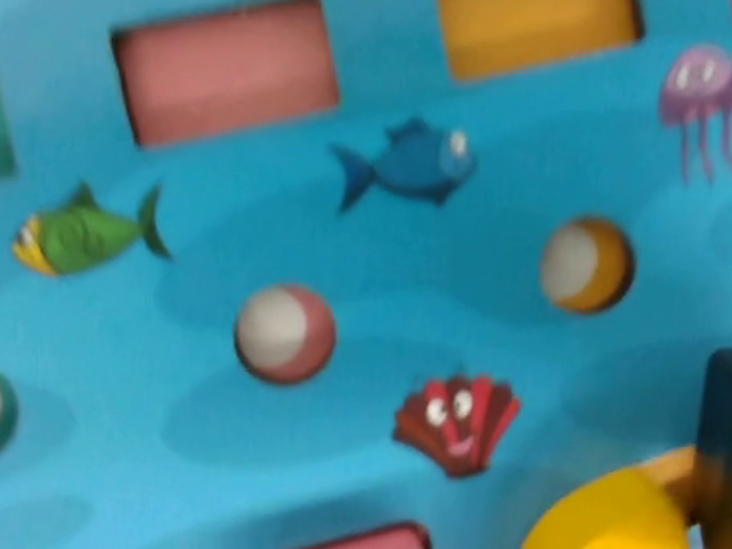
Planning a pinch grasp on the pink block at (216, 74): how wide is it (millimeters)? Roughly 14 millimeters.
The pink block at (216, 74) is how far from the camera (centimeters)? About 12.1 centimeters from the camera.
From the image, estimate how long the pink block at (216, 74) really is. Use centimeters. About 2.6 centimeters, I think.
